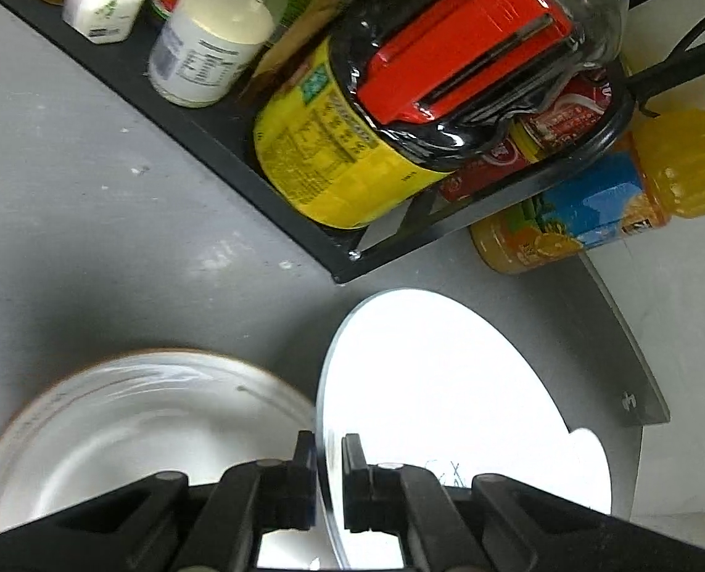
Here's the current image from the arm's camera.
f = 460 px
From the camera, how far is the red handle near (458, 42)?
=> 15.5 cm
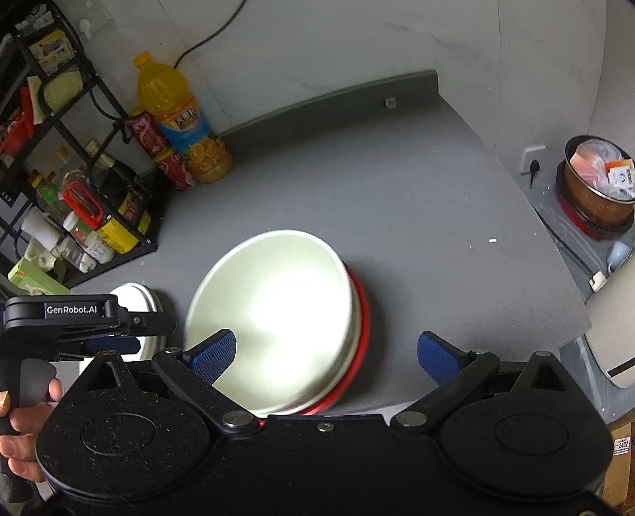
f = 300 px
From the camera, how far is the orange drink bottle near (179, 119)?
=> 39.5 cm
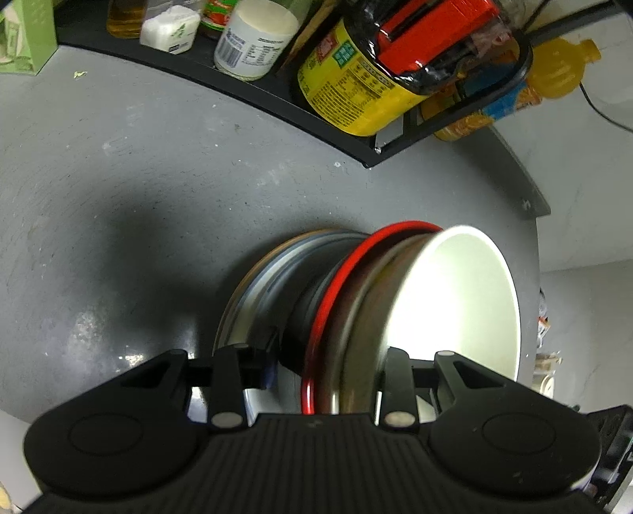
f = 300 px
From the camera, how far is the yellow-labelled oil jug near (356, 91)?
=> 19.4 cm
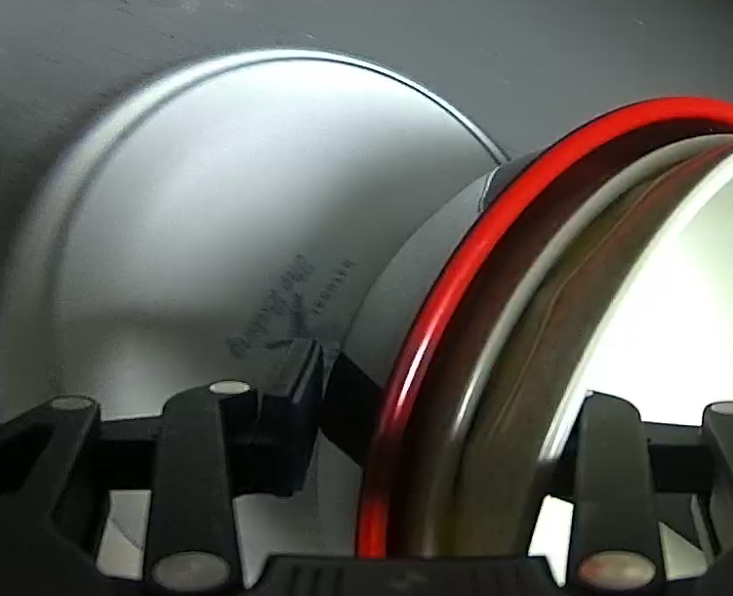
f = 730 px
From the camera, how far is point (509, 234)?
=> 12.2 cm
